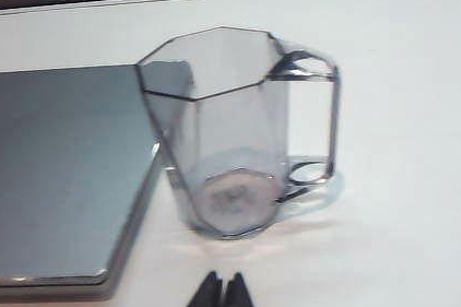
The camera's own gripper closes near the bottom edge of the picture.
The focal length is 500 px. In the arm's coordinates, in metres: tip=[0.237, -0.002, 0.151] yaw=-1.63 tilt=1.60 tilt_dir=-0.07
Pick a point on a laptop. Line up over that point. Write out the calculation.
Laptop: at (39, 162)
Spot straight below the gripper: below the picture
Error right in the picture ≈ -0.166 m
Error up in the picture ≈ 0.208 m
Picture right, in the arm's axes = (cos(yaw), sin(yaw)) = (cos(-1.63), sin(-1.63)) = (-0.059, -0.998)
Picture up, in the arm's axes = (-sin(yaw), cos(yaw)) = (0.998, -0.059)
Move = error right × picture right + error up × picture up = -0.166 × (-0.059, -0.998) + 0.208 × (0.998, -0.059) = (0.217, 0.153) m
Goal = tip + move = (0.237, -0.002) + (0.217, 0.153) = (0.454, 0.151) m
Distance to move = √(0.217² + 0.153²) = 0.266 m
Already lined up (within 0.02 m)? 0.266 ≥ 0.02, so no
